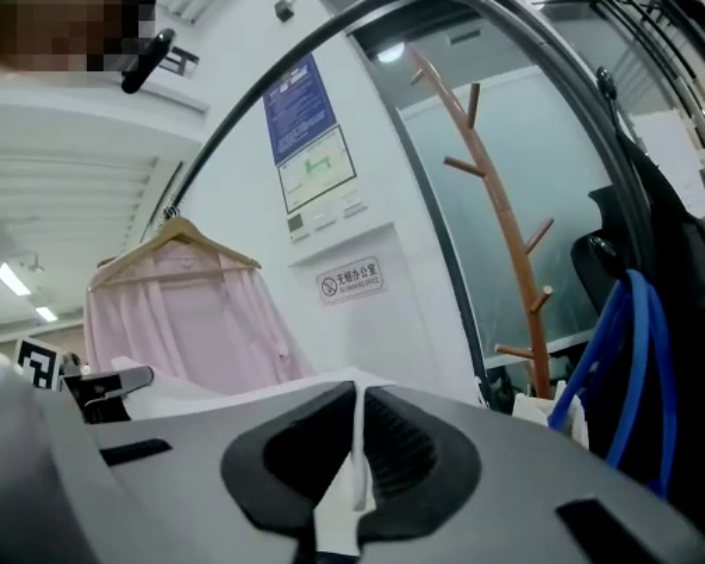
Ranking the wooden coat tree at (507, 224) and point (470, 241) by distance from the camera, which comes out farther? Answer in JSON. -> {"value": "point (470, 241)"}
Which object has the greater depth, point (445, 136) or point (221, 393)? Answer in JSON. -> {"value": "point (445, 136)"}
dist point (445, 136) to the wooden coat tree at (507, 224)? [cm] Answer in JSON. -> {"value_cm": 69.9}
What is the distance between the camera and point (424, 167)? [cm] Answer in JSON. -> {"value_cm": 84.4}
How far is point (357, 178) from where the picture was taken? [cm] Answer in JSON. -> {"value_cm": 60.2}
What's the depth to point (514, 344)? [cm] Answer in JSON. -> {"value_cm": 75.9}
